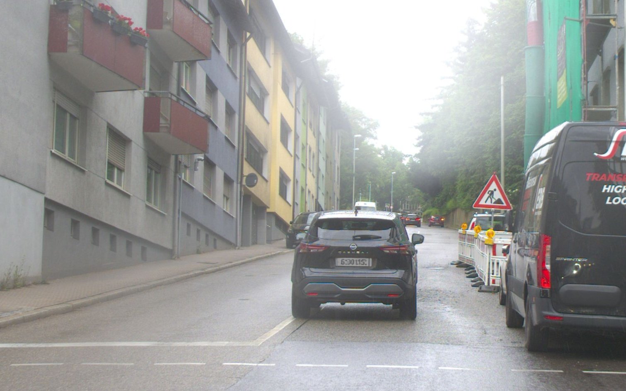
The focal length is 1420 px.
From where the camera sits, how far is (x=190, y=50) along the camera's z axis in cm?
4082

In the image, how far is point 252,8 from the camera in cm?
5490

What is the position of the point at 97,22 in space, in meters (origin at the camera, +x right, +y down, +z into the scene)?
(-4.30, -3.44, 28.50)

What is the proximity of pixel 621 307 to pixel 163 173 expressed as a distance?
26772mm

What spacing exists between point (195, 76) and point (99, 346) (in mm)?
31004

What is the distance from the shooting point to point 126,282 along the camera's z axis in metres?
29.8

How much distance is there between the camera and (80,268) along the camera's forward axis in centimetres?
3034

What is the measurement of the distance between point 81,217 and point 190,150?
36.5 ft

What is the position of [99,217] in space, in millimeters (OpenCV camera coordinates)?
(-4814, 495, 32043)

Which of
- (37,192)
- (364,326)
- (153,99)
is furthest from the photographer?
(153,99)

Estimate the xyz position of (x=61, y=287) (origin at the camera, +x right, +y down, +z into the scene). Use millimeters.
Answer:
(-4785, 1731, 27052)

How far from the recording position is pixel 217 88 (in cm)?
4916

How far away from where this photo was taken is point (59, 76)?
1105 inches

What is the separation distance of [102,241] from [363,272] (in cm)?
1375

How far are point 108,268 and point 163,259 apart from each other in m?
6.52

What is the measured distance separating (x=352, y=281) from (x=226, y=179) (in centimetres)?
3273

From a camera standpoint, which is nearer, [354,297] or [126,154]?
[354,297]

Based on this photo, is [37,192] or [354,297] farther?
[37,192]

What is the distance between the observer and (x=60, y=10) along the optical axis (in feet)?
92.1

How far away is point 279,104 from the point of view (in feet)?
224

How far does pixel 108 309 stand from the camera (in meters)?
23.6

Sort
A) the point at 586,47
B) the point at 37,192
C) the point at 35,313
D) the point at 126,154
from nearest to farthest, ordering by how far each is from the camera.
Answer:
the point at 35,313, the point at 37,192, the point at 586,47, the point at 126,154

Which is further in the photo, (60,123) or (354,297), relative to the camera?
(60,123)
